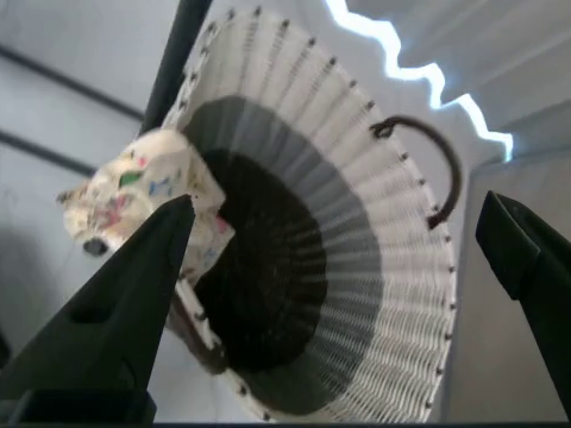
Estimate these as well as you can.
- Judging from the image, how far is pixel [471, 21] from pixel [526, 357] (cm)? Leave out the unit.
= 80.2
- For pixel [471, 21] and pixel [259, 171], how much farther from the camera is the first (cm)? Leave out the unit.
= 19.1
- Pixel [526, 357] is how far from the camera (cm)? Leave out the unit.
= 87.1
